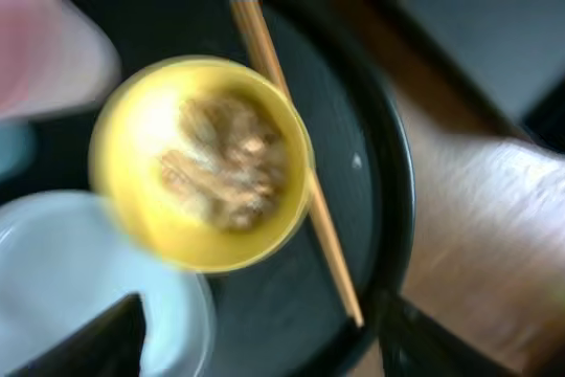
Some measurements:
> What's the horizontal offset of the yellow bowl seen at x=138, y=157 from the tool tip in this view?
7.9 centimetres left.
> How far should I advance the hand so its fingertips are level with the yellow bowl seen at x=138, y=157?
13.2 centimetres.
